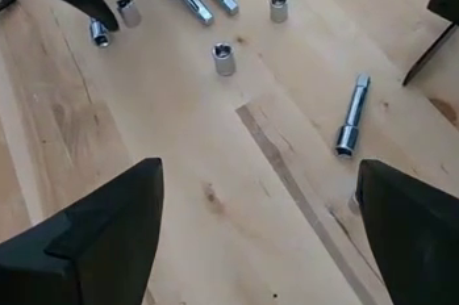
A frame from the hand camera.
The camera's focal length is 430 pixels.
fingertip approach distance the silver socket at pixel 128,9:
300 mm.
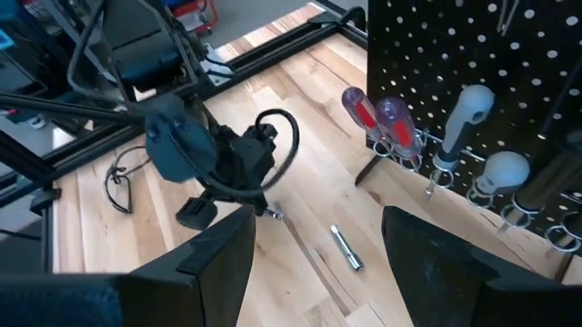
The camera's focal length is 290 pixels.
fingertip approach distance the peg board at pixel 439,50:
205 mm.
